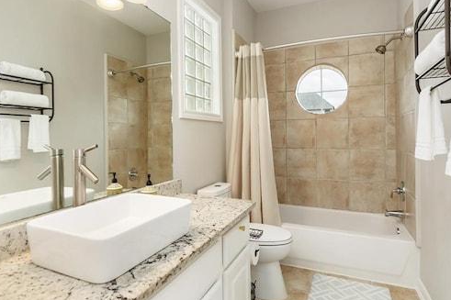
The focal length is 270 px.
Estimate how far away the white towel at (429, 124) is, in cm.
120.8
